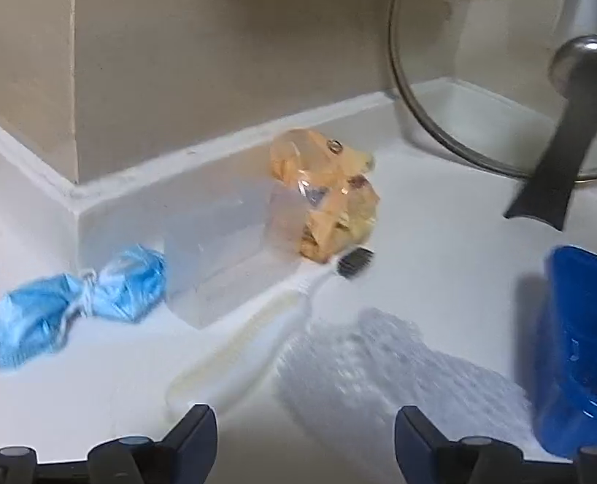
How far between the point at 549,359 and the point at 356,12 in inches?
11.46

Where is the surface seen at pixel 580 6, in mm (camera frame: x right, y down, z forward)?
(315, -273, 515)

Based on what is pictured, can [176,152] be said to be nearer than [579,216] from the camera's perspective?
Yes

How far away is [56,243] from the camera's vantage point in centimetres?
29.1

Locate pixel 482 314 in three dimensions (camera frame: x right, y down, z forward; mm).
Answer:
(119, 46, 335)

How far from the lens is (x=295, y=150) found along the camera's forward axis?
33.7 centimetres

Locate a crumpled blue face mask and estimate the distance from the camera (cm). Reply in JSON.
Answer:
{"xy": [78, 305], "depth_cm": 27.0}

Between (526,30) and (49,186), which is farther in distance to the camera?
(526,30)

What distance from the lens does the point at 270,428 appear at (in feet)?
0.790

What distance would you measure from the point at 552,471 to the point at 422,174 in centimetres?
42.4

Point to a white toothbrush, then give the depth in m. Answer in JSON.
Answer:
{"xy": [249, 345], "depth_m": 0.282}

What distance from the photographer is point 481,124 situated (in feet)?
1.876

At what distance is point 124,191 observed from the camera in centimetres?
28.7

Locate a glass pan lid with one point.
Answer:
(571, 28)

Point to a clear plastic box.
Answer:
(217,261)

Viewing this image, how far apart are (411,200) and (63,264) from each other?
281mm

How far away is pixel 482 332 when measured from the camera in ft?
1.058

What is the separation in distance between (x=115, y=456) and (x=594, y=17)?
2.099ft

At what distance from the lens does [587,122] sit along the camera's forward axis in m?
0.385

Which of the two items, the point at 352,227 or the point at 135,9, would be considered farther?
the point at 352,227

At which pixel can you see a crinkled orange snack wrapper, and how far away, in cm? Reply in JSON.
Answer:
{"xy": [326, 195], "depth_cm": 33.1}

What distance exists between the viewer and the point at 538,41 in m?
0.527
